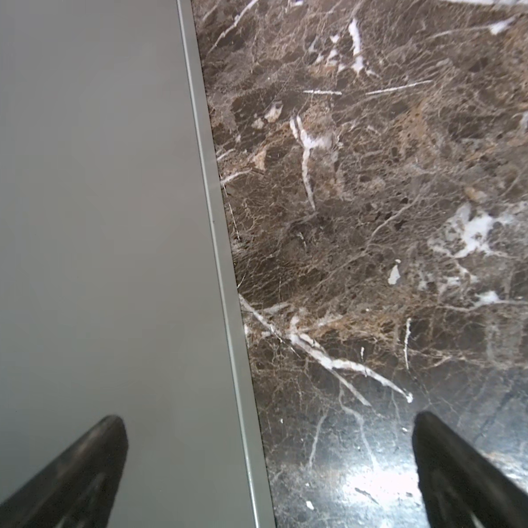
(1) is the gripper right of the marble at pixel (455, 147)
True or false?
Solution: False.
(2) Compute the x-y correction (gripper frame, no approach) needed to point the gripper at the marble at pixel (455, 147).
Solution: Right 113 mm / up 65 mm.
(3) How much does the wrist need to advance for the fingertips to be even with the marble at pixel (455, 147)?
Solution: 123 mm.
